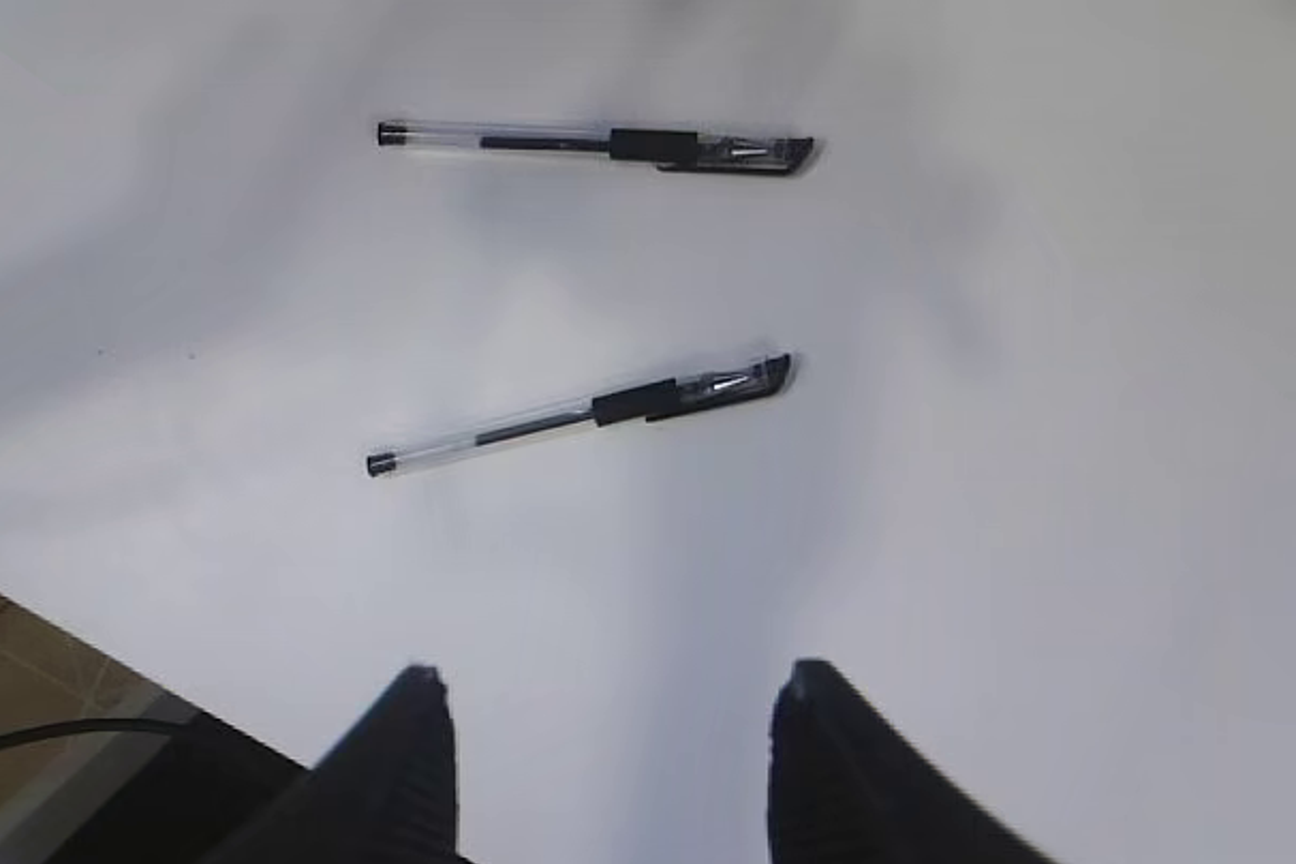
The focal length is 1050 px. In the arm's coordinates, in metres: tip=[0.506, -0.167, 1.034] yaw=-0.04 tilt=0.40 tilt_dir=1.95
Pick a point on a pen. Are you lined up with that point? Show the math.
Pen: pixel (676, 396)
Where the gripper would land: (709, 502)
Error right in the image ≈ -0.011 m
Error up in the image ≈ 0.036 m
Image right, in the arm's axes = (cos(yaw), sin(yaw)) = (cos(-0.04), sin(-0.04)) = (0.999, -0.040)
Image up, in the arm's axes = (-sin(yaw), cos(yaw)) = (0.040, 0.999)
Move = error right · image right + error up · image up = -0.011 · (0.999, -0.040) + 0.036 · (0.040, 0.999) = (-0.010, 0.036) m
Goal = tip + move = (0.506, -0.167) + (-0.010, 0.036) = (0.496, -0.131) m
Length of the move = √((-0.010)² + 0.036²) = 0.037 m
Lined up (within 0.02 m)? 0.037 ≥ 0.02, so no
